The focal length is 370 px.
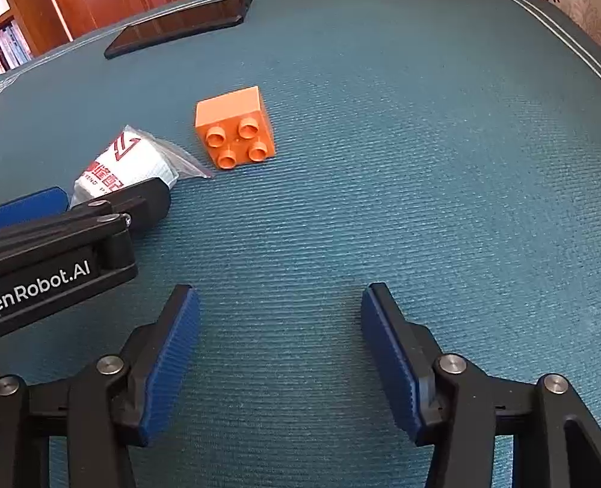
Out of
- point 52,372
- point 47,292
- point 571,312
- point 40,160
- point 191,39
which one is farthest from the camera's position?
point 191,39

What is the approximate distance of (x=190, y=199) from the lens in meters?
0.174

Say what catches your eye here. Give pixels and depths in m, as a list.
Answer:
- brick (236, 136): 0.165 m

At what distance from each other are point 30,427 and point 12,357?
11.4cm

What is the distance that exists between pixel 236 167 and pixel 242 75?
0.322 ft

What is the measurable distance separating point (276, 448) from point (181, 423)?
3.4cm

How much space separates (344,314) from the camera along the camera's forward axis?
0.129m

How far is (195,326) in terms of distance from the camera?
4.46 inches

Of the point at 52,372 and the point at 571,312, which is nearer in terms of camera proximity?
the point at 571,312

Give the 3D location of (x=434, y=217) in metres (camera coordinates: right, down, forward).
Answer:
(0.055, -0.010, 0.143)

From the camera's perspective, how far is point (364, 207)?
15.3 centimetres

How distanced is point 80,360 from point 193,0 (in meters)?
0.440

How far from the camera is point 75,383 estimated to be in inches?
2.68

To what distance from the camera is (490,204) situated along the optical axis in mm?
140

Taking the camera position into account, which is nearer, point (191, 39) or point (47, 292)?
point (47, 292)

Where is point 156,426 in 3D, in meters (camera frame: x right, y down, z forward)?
(-0.031, 0.042, 0.071)

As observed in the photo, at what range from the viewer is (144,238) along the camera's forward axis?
0.165 metres

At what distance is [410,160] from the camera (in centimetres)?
16.3
